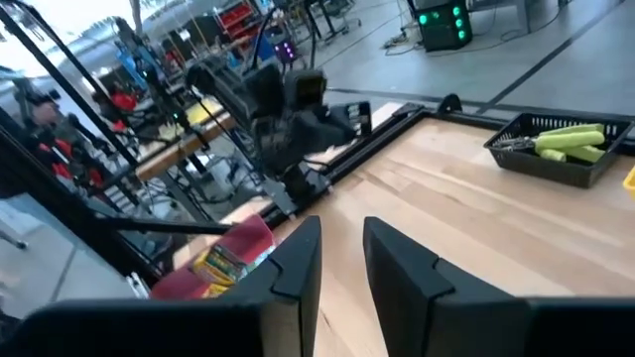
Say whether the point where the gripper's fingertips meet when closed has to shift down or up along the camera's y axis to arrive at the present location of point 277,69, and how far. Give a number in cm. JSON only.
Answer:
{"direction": "up", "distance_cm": 18.3}

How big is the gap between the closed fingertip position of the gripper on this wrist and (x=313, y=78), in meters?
0.379

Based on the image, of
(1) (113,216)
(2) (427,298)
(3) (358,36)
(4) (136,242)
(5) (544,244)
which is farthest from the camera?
(3) (358,36)

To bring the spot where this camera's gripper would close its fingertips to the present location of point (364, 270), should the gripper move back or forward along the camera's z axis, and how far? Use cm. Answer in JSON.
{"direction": "forward", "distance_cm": 40.1}

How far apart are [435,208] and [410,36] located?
14.789ft

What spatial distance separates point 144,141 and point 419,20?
308.0cm

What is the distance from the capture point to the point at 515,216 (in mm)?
462

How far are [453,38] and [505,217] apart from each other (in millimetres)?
3508

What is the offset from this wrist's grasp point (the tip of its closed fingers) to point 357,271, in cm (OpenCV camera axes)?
(5.5, 13.3, 40.6)

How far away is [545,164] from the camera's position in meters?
0.463

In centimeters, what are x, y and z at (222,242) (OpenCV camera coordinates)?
(-19.2, 13.5, 65.9)

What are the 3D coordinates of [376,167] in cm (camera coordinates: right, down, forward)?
(13.6, -2.2, 73.0)

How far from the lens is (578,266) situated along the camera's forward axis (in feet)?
1.215

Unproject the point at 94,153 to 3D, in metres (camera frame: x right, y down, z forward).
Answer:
(-1.279, -0.135, 1.842)

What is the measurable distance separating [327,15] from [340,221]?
22.011 ft

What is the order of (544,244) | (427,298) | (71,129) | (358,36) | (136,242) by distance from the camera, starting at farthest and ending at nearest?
(358,36) > (71,129) > (136,242) > (544,244) > (427,298)

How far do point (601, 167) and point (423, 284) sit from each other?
52.1cm

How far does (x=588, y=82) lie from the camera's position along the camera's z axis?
6.833ft

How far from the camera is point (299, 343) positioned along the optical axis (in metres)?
0.061

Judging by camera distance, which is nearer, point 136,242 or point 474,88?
point 136,242

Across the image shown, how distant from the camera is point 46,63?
5.284ft

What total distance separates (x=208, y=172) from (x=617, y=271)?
3196 millimetres

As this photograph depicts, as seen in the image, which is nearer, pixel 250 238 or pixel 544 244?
pixel 544 244

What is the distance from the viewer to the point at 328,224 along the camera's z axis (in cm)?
64.3

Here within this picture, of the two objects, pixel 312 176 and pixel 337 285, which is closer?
pixel 337 285

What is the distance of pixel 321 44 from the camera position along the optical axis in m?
6.430

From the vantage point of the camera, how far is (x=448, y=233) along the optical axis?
1.618 feet
